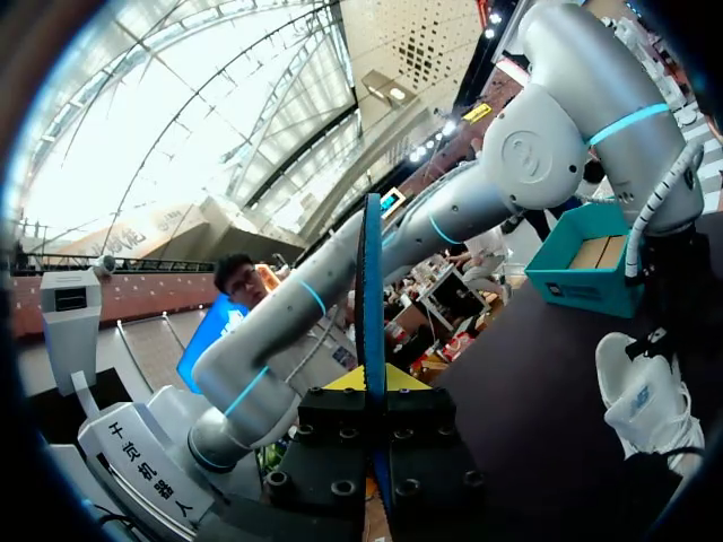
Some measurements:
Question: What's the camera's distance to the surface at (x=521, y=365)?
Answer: approximately 0.53 meters

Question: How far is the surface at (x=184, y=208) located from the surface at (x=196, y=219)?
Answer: approximately 0.39 meters

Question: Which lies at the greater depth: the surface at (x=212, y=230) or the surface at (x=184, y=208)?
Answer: the surface at (x=212, y=230)

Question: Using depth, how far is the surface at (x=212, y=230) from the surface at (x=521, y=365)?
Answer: approximately 5.73 meters

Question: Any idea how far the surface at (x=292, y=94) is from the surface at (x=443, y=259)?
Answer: approximately 4.98 meters

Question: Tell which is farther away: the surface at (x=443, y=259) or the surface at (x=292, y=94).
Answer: the surface at (x=292, y=94)

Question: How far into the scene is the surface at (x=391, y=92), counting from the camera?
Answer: approximately 5.19 meters

